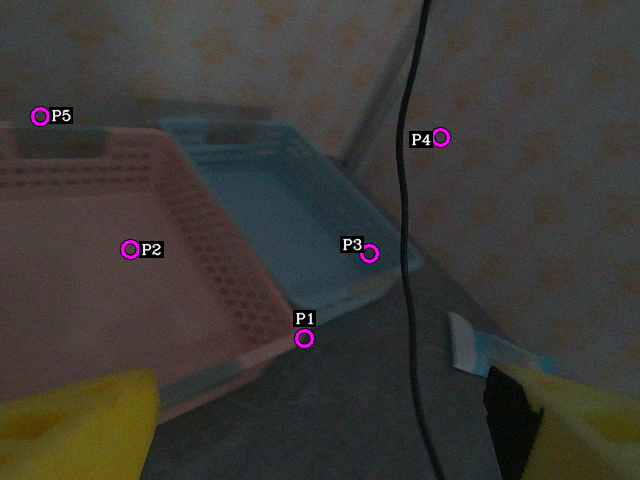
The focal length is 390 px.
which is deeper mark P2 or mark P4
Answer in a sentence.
Mark P4 is deeper.
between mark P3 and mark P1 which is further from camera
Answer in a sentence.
Mark P3 is more distant.
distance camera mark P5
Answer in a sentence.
It's roughly 41.6 cm from the lens.
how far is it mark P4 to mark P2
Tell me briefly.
52.7 cm or so.
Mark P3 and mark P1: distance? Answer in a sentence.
They're about 15.9 cm apart.
